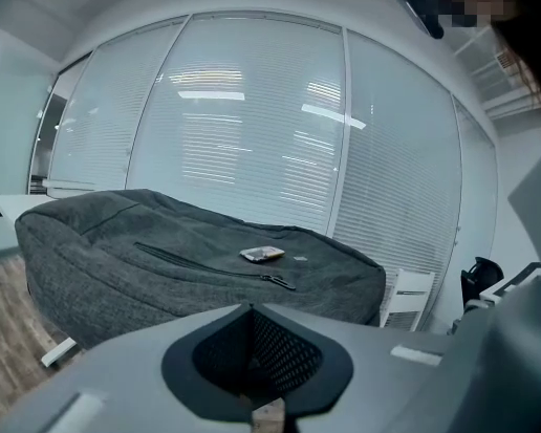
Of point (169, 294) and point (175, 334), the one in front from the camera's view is point (175, 334).
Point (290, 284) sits 6.9 in from the camera.
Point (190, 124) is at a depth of 27.7 in.
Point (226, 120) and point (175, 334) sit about 34.3 in from each other.
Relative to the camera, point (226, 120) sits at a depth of 28.1 in.
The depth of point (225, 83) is 27.8 in.
